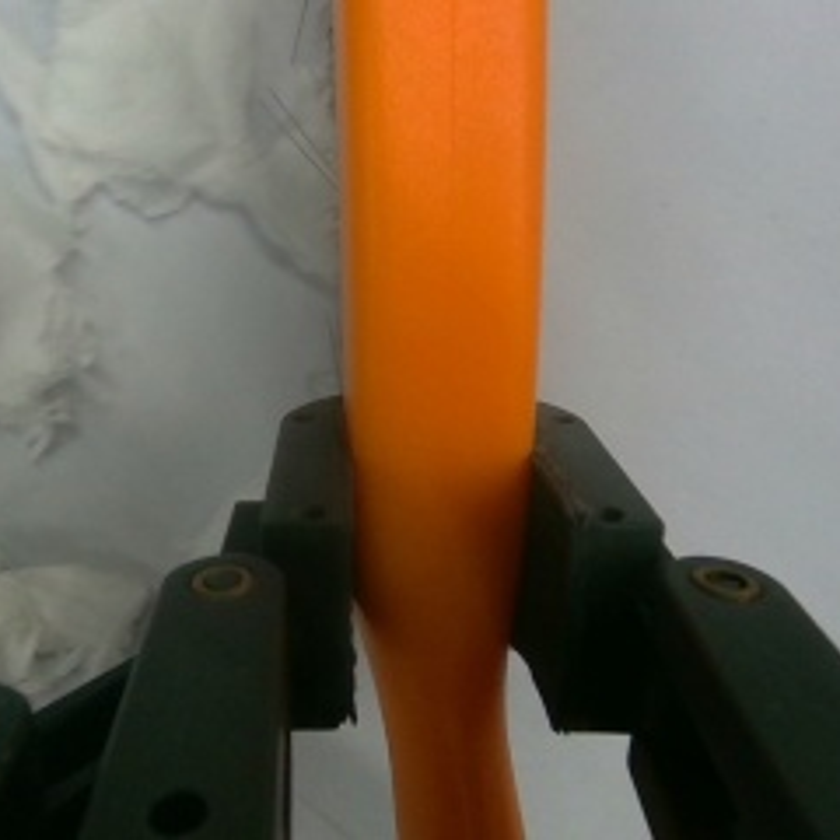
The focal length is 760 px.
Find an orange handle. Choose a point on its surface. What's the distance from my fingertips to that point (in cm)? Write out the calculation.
Where the fingertips would meet: pixel (419, 463), depth ≈ 11.2 cm
Orange handle: pixel (439, 57), depth ≈ 7.8 cm
Ahead = object depth − fingertip depth = 7.8 − 11.2 = -3.4 cm
Right of the fingertips ≈ -0.1 cm
Down from the fingertips ≈ -4.4 cm
Total distance = √(ahead² + right² + down²) = √((-3.4)² + (-0.1)² + (-4.4)²) = 5.6 cm
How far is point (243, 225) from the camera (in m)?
0.153
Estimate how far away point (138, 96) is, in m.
0.142
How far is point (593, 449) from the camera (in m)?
0.092
